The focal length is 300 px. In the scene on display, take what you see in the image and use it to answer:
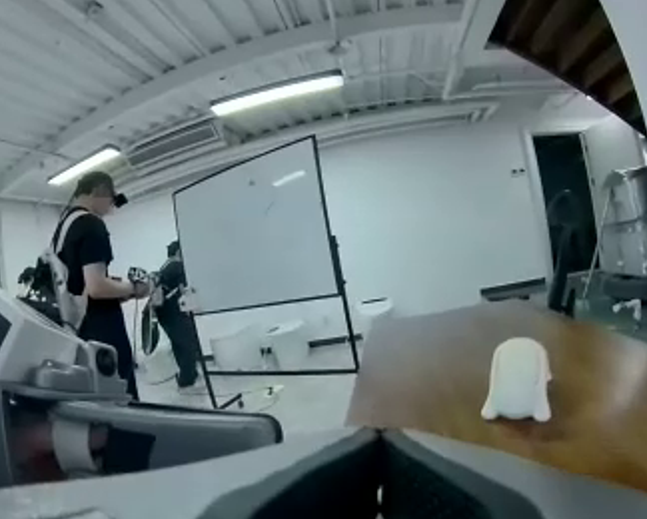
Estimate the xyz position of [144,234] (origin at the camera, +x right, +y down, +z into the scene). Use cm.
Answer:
(-252.1, -36.6, 407.8)

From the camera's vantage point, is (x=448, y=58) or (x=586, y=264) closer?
(x=448, y=58)

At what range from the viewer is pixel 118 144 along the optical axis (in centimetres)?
332.0

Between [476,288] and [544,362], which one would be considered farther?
[476,288]

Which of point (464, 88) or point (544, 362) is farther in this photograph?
point (464, 88)

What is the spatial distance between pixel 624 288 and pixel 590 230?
2108 mm

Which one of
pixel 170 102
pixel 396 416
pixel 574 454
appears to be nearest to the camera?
pixel 574 454

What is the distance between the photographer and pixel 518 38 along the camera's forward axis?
1.971 metres

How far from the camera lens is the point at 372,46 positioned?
2415mm

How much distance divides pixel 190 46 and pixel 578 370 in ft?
10.032

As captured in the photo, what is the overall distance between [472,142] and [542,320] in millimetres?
3401

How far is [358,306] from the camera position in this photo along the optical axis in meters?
3.343

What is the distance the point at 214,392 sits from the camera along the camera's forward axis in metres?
2.685

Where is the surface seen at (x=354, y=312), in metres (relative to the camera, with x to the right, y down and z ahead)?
(0.355, 0.622, 3.483)

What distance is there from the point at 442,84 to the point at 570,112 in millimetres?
2121

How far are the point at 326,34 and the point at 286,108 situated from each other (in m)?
1.382

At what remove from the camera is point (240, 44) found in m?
2.231

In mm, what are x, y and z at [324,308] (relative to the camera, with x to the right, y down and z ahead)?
(5, 588, 3613)

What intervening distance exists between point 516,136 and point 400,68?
183.4 centimetres

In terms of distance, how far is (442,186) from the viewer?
3.432 meters

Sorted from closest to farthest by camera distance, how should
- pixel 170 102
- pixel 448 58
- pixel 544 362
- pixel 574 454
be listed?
1. pixel 574 454
2. pixel 544 362
3. pixel 448 58
4. pixel 170 102

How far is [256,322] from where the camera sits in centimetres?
374.5

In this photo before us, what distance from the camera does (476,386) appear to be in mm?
448
